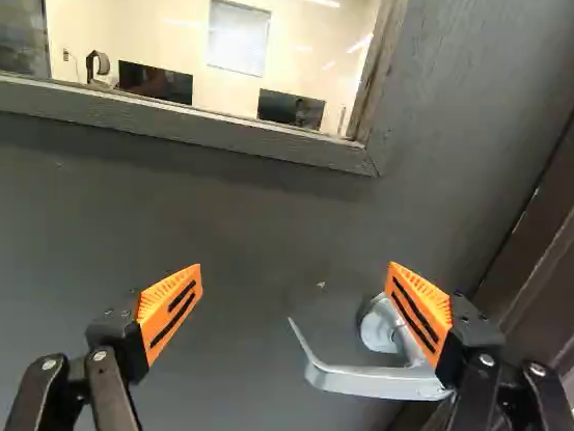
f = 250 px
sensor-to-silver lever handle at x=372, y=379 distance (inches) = 7.5
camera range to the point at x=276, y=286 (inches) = 9.7
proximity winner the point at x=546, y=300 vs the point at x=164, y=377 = point at x=546, y=300
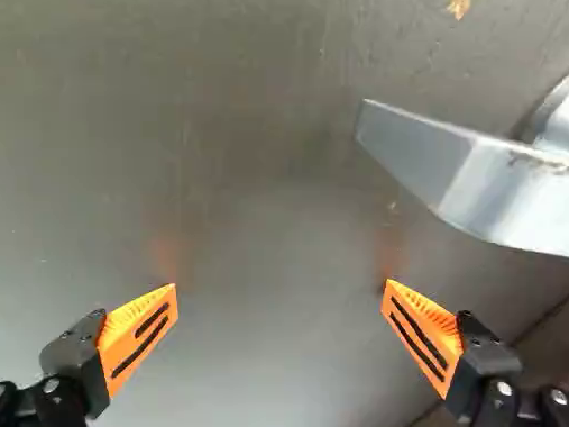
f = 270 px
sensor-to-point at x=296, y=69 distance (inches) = 4.4
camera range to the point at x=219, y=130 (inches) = 4.5
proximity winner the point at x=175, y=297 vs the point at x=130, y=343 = point at x=130, y=343
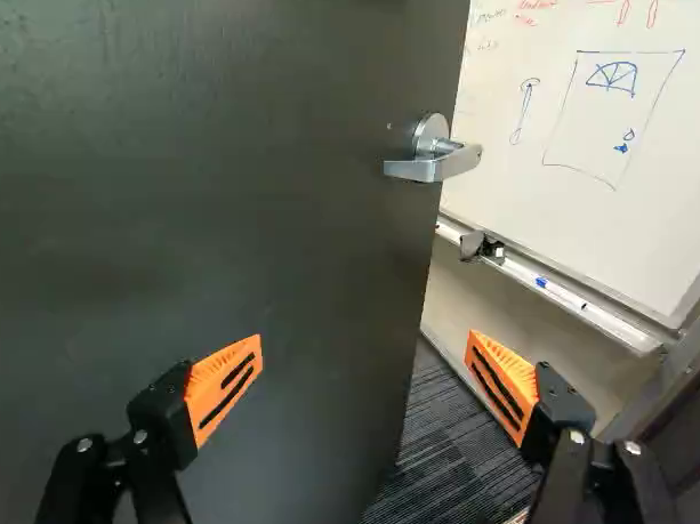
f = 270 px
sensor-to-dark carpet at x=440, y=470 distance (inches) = 34.9
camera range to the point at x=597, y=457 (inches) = 3.6
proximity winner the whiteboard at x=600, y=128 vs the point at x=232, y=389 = point at x=232, y=389
